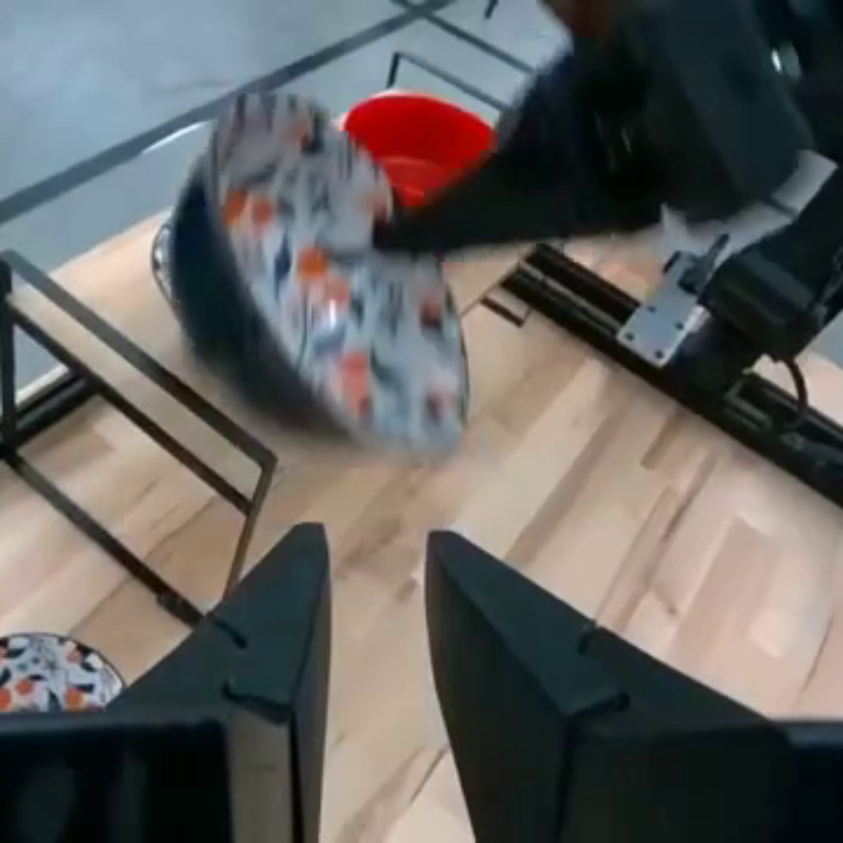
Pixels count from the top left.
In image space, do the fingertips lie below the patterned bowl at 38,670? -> No.
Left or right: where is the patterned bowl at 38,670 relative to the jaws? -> Going by the photo, left.
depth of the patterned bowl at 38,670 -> The camera is 43.7 centimeters from the patterned bowl at 38,670.
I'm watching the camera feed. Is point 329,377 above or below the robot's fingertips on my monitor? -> In the 2D image, point 329,377 is above the robot's fingertips.
